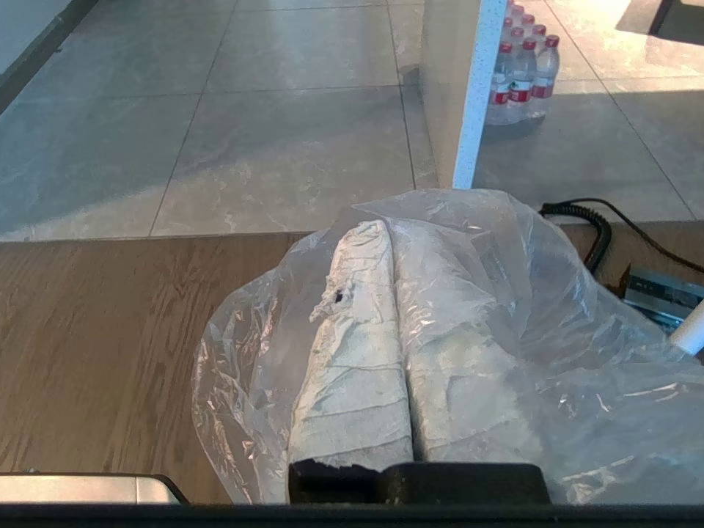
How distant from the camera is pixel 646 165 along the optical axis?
116.6 cm

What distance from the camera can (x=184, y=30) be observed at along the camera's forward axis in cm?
173.1

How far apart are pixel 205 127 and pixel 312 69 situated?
0.422m

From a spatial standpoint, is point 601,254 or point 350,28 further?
point 350,28

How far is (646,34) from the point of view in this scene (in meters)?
1.616

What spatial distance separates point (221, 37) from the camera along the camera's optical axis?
1.685 meters

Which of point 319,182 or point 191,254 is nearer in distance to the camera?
point 191,254

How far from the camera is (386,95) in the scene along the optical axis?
1.395 metres

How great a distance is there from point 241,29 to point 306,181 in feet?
3.040

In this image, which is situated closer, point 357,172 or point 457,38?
point 457,38

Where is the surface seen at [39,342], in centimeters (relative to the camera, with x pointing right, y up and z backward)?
(-58.9, -14.8, -87.2)

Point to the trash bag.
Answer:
(537,308)

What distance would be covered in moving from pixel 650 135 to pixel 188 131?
49.22 inches

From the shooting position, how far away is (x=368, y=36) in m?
1.657

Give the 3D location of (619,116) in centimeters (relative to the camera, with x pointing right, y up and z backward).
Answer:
(74.0, 40.8, -130.4)

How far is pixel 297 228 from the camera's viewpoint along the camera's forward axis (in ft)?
3.431

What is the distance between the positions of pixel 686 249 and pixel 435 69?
0.681m

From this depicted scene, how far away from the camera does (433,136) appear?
1176 millimetres
